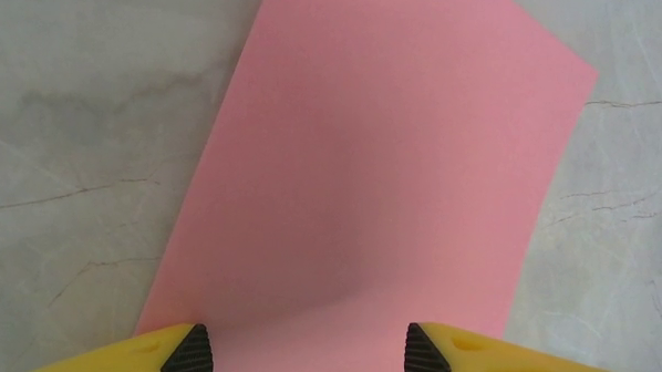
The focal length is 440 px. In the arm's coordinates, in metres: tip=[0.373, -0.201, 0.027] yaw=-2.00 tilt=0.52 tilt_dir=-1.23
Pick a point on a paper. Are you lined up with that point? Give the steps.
Paper: pixel (385, 181)
Spot straight below the gripper: (290, 329)
Gap right in the picture ≈ 0.024 m
Gap up in the picture ≈ 0.034 m
Picture right, in the arm's axes = (cos(yaw), sin(yaw)) = (cos(-2.00), sin(-2.00)) = (-0.416, -0.909)
Picture up, in the arm's axes = (-sin(yaw), cos(yaw)) = (0.909, -0.416)
Move = gap right × picture right + gap up × picture up = 0.024 × (-0.416, -0.909) + 0.034 × (0.909, -0.416) = (0.021, -0.036) m
Target = tip + move = (0.373, -0.201) + (0.021, -0.036) = (0.394, -0.237) m
Distance to move = √(0.021² + (-0.036)²) = 0.042 m
Lined up (within 0.02 m)? 0.042 ≥ 0.02, so no
